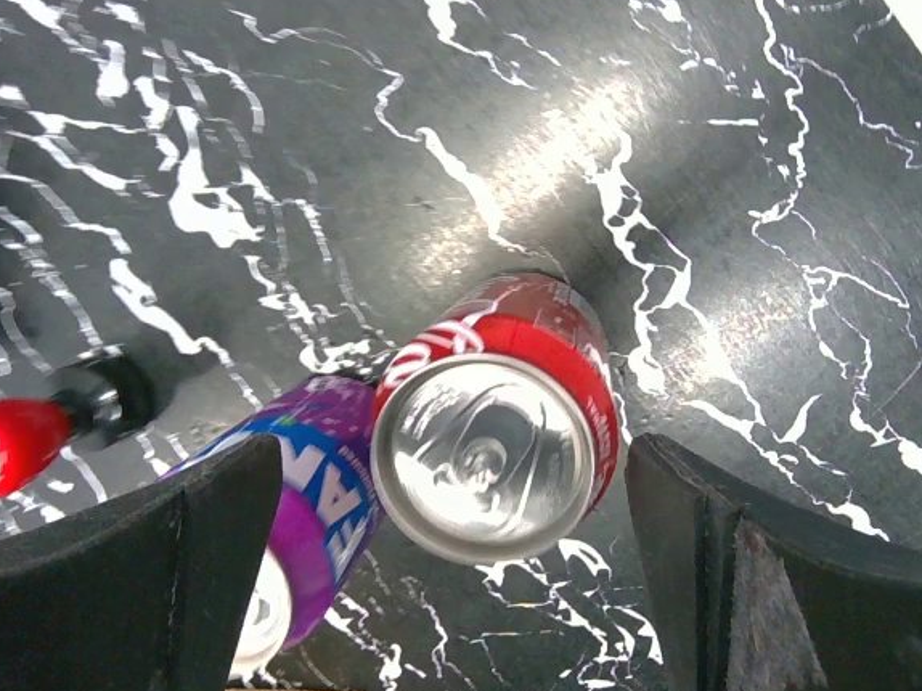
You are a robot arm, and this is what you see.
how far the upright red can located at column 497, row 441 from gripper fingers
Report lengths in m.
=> 0.010 m
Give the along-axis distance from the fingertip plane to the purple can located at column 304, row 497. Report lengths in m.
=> 0.008 m
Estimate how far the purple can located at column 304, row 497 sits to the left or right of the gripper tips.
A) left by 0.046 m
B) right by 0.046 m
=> A
